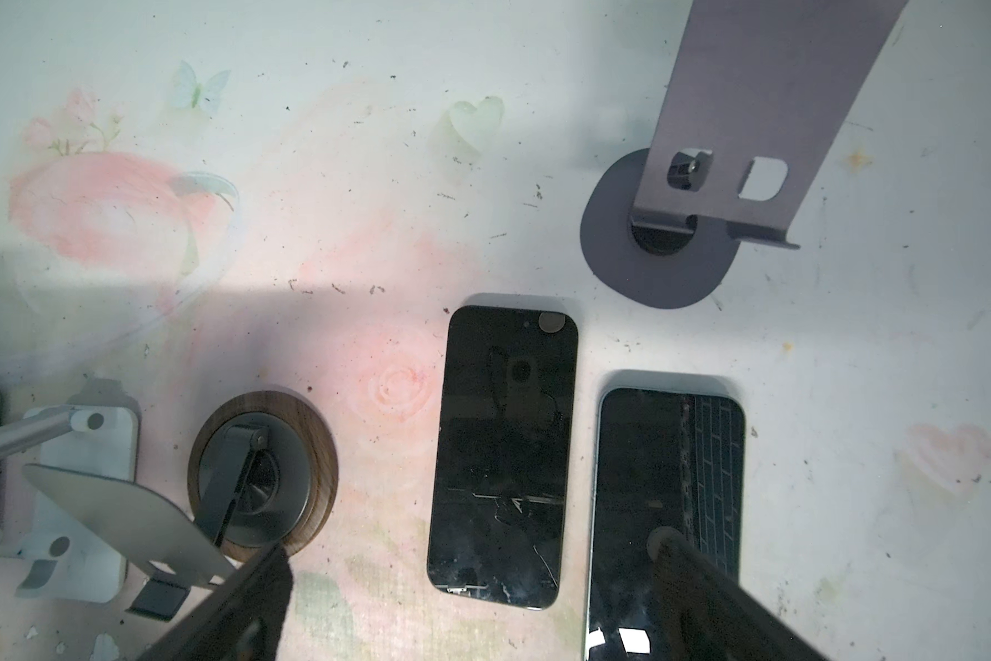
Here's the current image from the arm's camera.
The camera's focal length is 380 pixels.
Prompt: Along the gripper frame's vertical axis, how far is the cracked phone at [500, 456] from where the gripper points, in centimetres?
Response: Move 5.9 centimetres down.

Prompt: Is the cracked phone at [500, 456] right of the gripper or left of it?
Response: right

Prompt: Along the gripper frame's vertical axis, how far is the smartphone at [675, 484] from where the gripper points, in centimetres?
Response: The gripper should go 6.2 centimetres down.

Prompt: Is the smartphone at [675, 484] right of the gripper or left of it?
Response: right

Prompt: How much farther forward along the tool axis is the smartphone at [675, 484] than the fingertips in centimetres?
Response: That'd be 8.2 centimetres.

